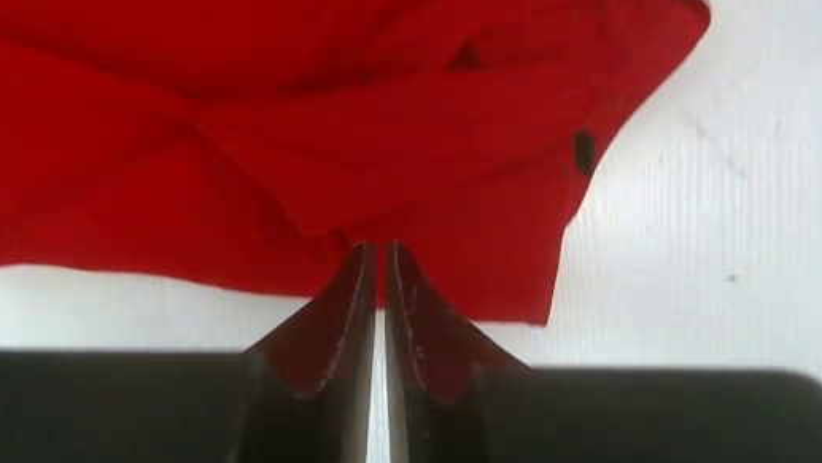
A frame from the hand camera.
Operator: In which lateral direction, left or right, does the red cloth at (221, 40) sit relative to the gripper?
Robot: left
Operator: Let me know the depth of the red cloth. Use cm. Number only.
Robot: 29.6
